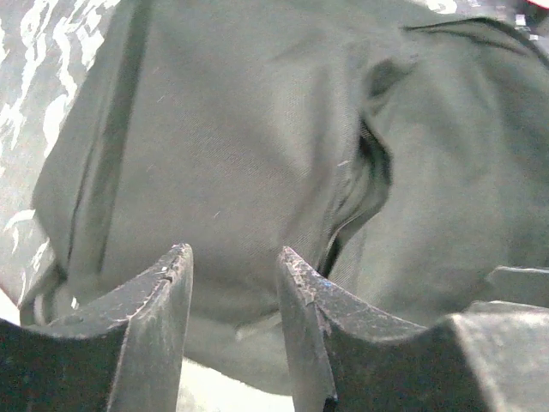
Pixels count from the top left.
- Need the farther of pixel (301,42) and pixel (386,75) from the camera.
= pixel (386,75)
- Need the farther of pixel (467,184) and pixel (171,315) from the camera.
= pixel (467,184)
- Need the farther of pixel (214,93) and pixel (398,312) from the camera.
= pixel (398,312)
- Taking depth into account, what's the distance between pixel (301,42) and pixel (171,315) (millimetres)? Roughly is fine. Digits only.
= 201
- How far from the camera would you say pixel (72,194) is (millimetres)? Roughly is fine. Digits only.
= 251
